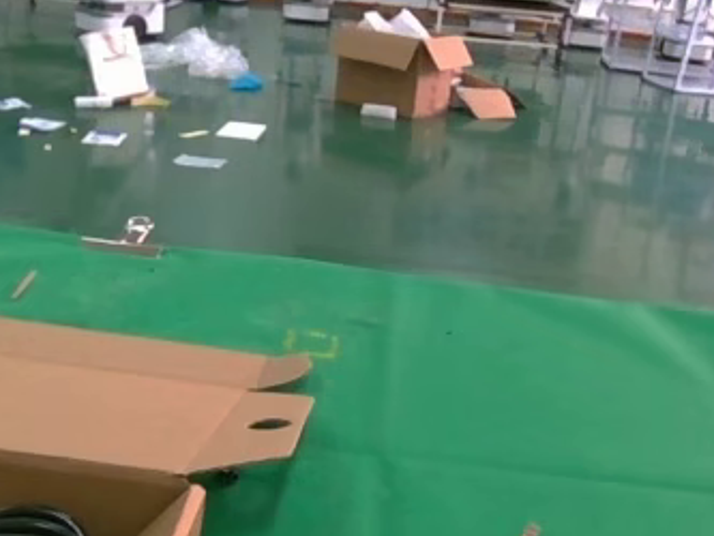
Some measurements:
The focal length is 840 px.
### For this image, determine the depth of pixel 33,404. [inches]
I'd say 18.4 inches.

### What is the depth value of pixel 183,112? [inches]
Approximately 155.2 inches.

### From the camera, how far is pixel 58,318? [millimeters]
Approximately 622 millimeters.

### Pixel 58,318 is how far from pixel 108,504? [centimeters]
They're about 26.6 centimeters apart.

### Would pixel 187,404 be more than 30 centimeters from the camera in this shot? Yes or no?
yes

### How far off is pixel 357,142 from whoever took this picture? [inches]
Roughly 148.5 inches from the viewpoint.

